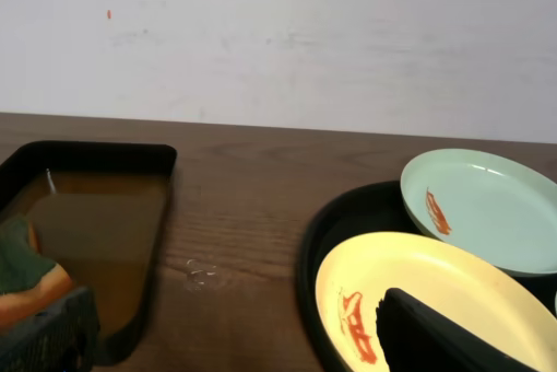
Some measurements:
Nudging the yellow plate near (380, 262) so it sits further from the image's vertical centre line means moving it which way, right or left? right
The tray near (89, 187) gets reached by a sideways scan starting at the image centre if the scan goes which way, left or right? left
